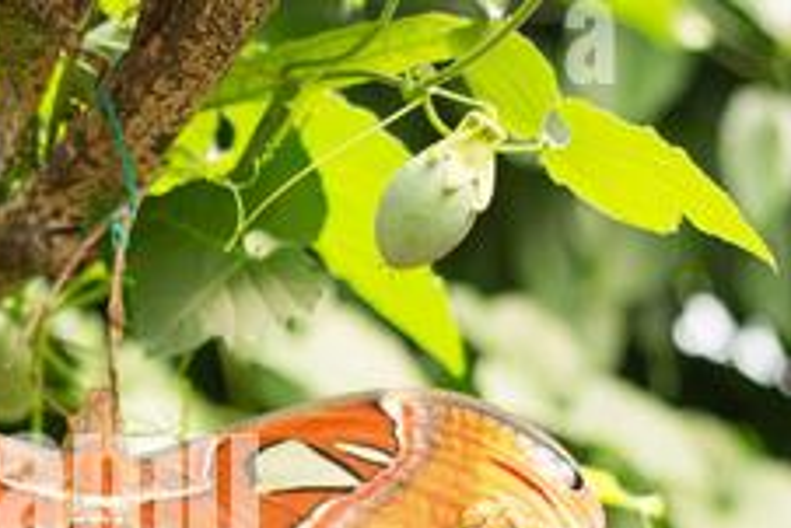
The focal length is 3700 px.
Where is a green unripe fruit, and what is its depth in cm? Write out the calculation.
Position in the image: (439, 197)
Edges: (390, 264), (495, 124)
Size in pixels = √((495 - 390)² + (264 - 124)²) = 175 px
Actual size ≈ 3.8 cm
Depth = focal length · actual size / size in pixels = 3700 · 3.8 / 175 = 80.3 cm
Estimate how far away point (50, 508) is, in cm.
75.5
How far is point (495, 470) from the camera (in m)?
0.758
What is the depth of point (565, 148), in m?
0.825
